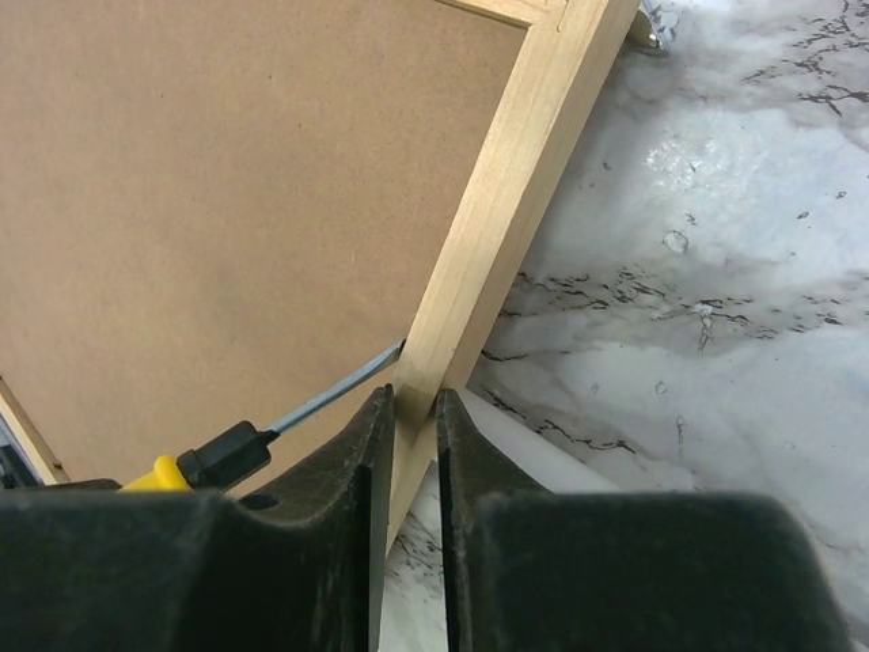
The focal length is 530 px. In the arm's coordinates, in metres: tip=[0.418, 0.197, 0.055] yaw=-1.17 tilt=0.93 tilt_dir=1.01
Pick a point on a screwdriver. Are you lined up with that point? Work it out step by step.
Screwdriver: pixel (236, 454)
Spot straight below the gripper: (429, 395)
Error right in the image: about -0.026 m
Error up in the image: about -0.008 m
Image right, in the arm's axes = (cos(yaw), sin(yaw)) = (cos(-1.17), sin(-1.17)) = (0.390, -0.921)
Image up, in the arm's axes = (-sin(yaw), cos(yaw)) = (0.921, 0.390)
Move = error right * image right + error up * image up = -0.026 * (0.390, -0.921) + (-0.008) * (0.921, 0.390) = (-0.018, 0.021) m
New position = tip + move = (0.418, 0.197) + (-0.018, 0.021) = (0.400, 0.218) m
Distance to move = sqrt((-0.018)^2 + 0.021^2) = 0.028 m
Lined up (within 0.02 m)? 0.028 >= 0.02, so no
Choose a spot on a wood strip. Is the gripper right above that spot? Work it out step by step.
Wood strip: pixel (568, 50)
Spot straight below the gripper: (429, 395)
Error right in the image: about 0.036 m
Error up in the image: about 0.088 m
Image right, in the arm's axes = (cos(yaw), sin(yaw)) = (cos(-1.17), sin(-1.17)) = (0.390, -0.921)
Image up, in the arm's axes = (-sin(yaw), cos(yaw)) = (0.921, 0.390)
Move = error right * image right + error up * image up = 0.036 * (0.390, -0.921) + 0.088 * (0.921, 0.390) = (0.095, 0.001) m
New position = tip + move = (0.418, 0.197) + (0.095, 0.001) = (0.513, 0.198) m
Distance to move = sqrt(0.095^2 + 0.001^2) = 0.095 m
Lined up (within 0.02 m)? 0.095 >= 0.02, so no
